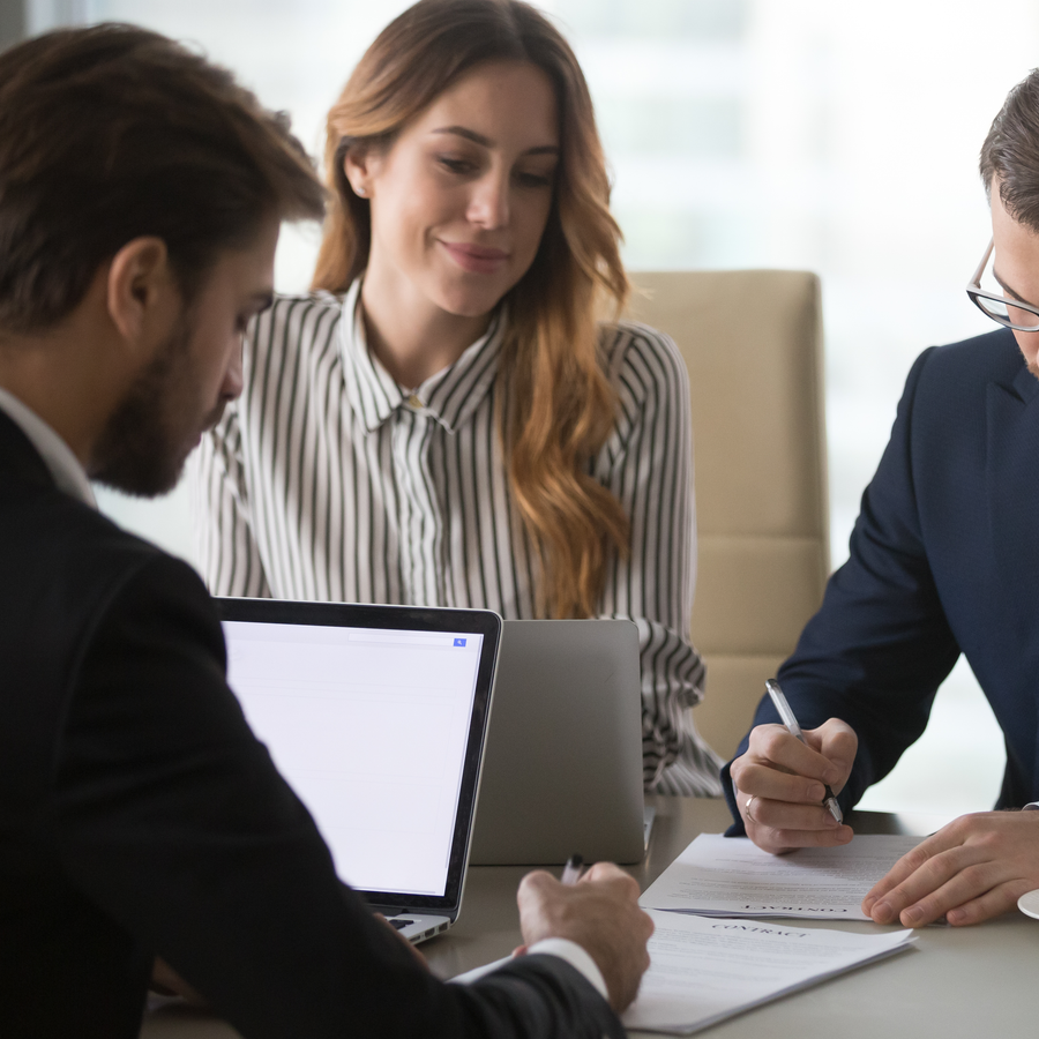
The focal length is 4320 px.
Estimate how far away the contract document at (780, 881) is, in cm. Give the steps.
Edge pixels: (641, 904), (920, 839)
Actual size ≈ 21.0 cm
Apparent size = √((920 − 641)² + (904 − 839)²) = 286 px
Distance = focal length × actual size / apparent size = 4320 × 21.0 / 286 = 317.2 cm
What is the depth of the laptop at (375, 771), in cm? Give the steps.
Edge pixels: (410, 607), (412, 942)
Actual size ≈ 24.1 cm
Apparent size = √((412 − 410)² + (942 − 607)²) = 335 px
Distance = focal length × actual size / apparent size = 4320 × 24.1 / 335 = 310.8 cm
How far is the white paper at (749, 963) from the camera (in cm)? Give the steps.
Edge pixels: (651, 917), (912, 937)
Actual size ≈ 18.2 cm
Apparent size = √((912 − 651)² + (937 − 917)²) = 262 px
Distance = focal length × actual size / apparent size = 4320 × 18.2 / 262 = 300.1 cm
